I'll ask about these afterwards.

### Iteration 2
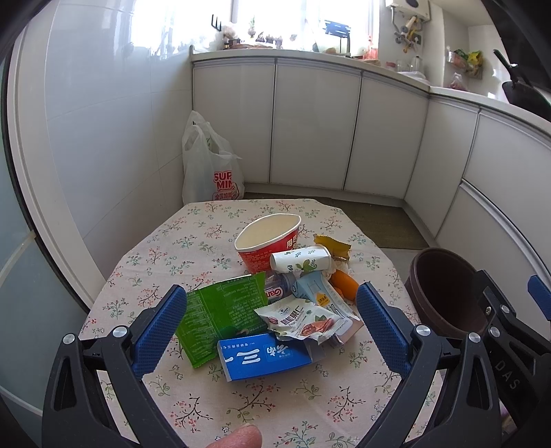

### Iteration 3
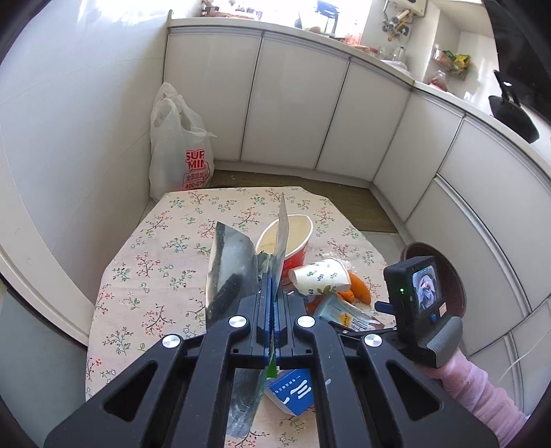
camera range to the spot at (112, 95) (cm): 37.0
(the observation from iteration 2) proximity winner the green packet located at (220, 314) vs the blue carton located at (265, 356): blue carton
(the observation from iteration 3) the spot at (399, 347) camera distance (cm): 15.8
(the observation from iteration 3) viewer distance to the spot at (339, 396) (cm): 4.2
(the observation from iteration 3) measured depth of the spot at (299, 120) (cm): 92.2
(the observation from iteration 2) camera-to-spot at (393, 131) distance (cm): 88.9
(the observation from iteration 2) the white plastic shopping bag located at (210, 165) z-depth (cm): 86.5
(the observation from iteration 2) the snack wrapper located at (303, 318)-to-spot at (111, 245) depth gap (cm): 22.0
